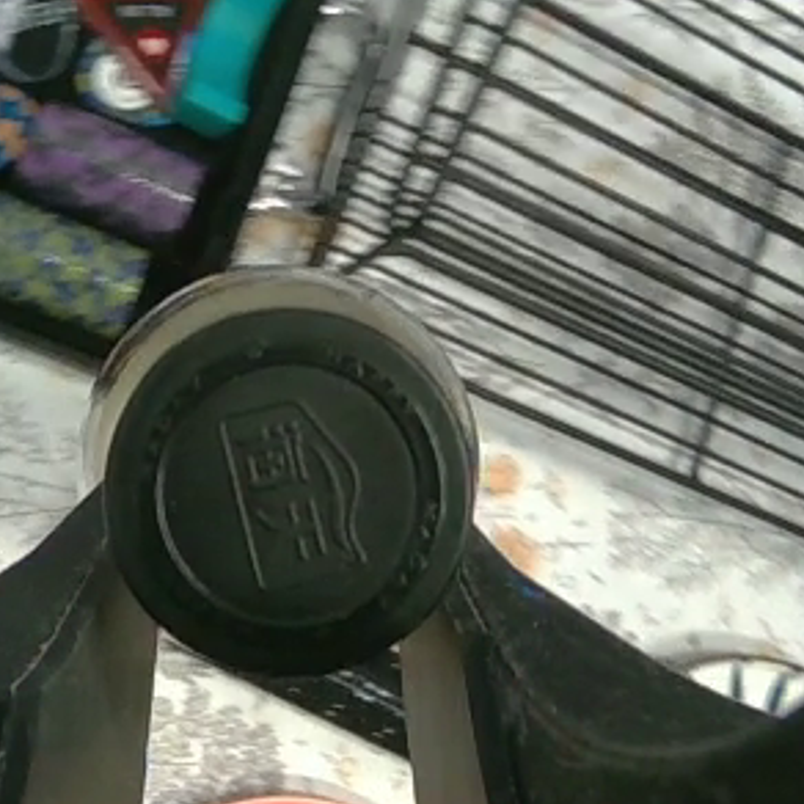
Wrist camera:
1. 1.5 centimetres of clearance, enough for the black cap? Reply YES or NO.
NO.
2. Tell me how far into the scene the black cap sits, measured from the camera.
9.7 centimetres.
